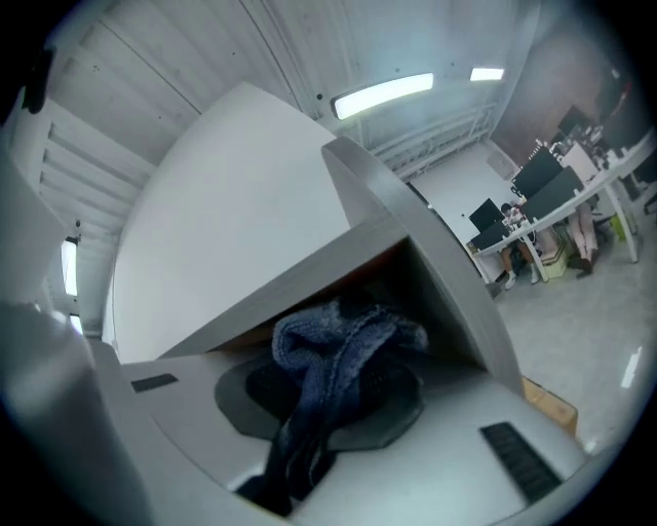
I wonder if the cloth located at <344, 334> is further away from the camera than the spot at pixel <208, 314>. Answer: No
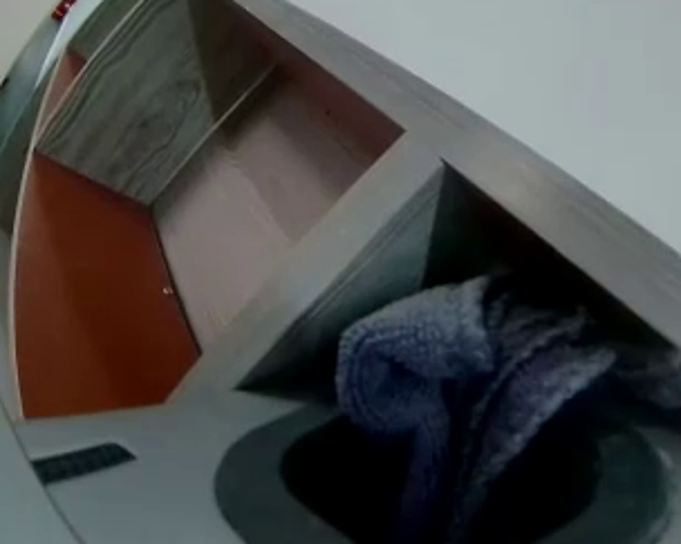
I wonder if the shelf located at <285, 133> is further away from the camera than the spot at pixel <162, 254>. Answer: No
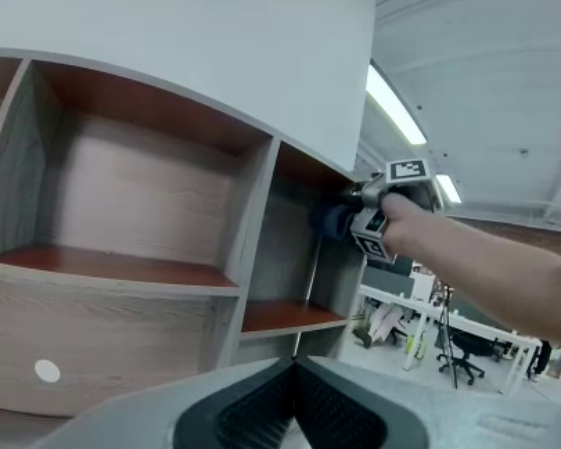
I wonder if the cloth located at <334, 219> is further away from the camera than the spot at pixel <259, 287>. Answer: No
